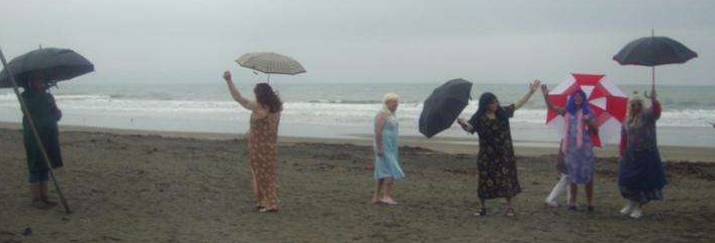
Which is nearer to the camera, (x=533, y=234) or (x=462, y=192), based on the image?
(x=533, y=234)

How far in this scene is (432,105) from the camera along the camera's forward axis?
28.3 feet

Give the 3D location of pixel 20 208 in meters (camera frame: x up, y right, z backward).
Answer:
(-0.95, -3.68, -8.48)

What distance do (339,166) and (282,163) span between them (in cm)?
111

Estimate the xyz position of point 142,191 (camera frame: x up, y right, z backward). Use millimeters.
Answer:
(-909, -2785, -10016)

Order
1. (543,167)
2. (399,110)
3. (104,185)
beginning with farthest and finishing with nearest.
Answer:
1. (399,110)
2. (543,167)
3. (104,185)

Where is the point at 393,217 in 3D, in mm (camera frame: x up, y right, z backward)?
(-1075, 410, -8695)

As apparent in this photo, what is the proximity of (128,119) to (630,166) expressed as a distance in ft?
89.4

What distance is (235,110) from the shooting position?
40.1 metres

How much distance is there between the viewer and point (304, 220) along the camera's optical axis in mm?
8460

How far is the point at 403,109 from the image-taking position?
3986 cm

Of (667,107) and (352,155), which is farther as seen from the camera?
(667,107)

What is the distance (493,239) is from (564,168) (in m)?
1.89

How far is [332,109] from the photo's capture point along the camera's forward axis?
135 ft

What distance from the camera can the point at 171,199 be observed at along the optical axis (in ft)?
31.2

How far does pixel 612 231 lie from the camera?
25.9ft

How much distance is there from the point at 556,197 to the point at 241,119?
24.0 metres

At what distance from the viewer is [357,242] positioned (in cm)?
725

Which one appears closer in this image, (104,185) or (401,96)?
(104,185)

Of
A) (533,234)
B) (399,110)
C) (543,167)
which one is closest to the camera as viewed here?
(533,234)

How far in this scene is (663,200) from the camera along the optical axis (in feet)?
33.0

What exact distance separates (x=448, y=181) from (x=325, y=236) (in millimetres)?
5164

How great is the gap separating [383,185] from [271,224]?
1.99 metres
